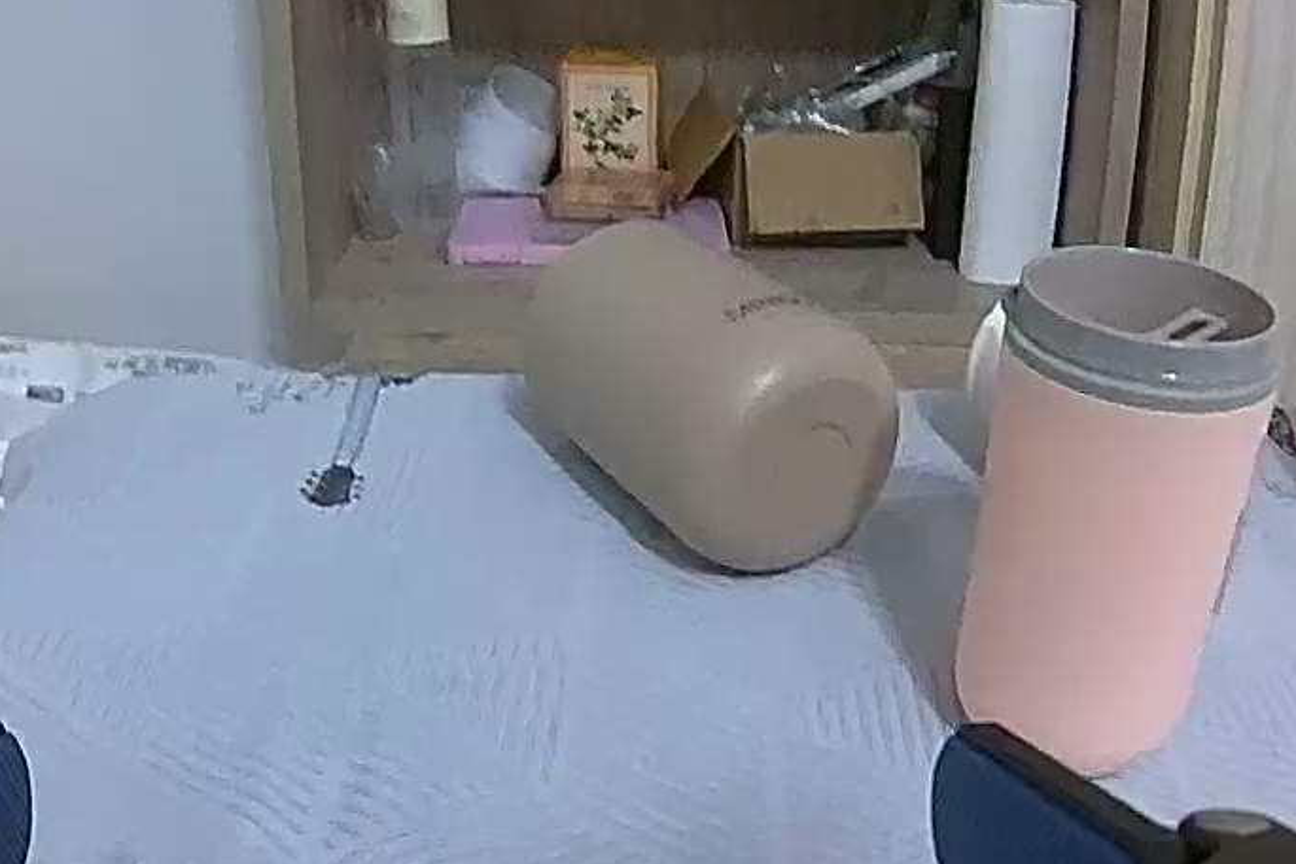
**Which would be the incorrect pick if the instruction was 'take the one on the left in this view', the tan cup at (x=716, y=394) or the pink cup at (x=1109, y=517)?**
The pink cup

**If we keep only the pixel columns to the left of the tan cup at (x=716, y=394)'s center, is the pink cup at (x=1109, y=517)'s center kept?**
No

